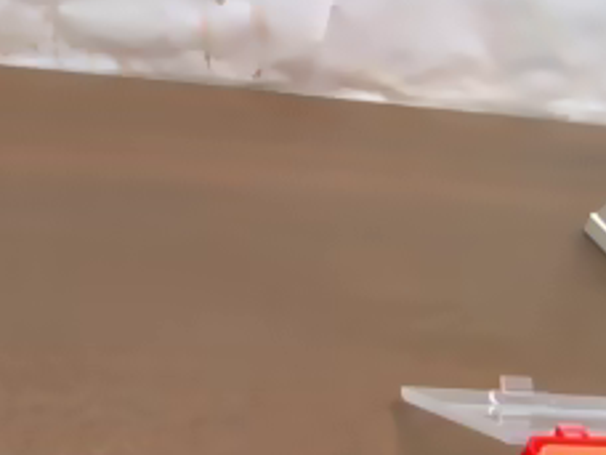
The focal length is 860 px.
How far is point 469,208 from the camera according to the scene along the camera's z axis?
1.880ft

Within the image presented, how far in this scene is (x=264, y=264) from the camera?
455 millimetres

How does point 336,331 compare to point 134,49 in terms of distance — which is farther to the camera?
point 134,49

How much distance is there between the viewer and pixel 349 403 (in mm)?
384

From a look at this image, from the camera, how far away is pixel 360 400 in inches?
15.27

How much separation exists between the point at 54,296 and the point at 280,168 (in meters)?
0.206

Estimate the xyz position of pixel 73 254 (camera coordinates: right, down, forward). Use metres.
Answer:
(-0.115, 0.013, 0.417)

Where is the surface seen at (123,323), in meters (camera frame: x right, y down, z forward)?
(-0.082, 0.044, 0.385)

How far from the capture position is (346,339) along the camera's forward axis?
1.381 feet

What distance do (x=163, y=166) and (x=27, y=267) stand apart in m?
0.140

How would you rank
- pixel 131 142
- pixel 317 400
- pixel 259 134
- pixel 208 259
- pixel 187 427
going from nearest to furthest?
1. pixel 187 427
2. pixel 317 400
3. pixel 208 259
4. pixel 131 142
5. pixel 259 134

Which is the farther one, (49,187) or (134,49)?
(134,49)

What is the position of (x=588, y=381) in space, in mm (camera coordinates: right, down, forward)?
(136, 75, 449)

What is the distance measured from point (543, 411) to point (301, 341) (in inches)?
4.31

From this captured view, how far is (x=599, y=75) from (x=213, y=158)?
370 millimetres

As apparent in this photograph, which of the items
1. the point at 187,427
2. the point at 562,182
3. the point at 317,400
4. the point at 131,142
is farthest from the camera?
the point at 562,182

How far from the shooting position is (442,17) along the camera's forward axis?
67.6 centimetres

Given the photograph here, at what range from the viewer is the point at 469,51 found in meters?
0.701

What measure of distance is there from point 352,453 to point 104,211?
0.188 meters

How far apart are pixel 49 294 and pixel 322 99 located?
33.3 cm

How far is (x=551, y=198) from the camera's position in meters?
0.621

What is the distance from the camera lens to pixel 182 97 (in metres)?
0.606

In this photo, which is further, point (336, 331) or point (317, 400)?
point (336, 331)
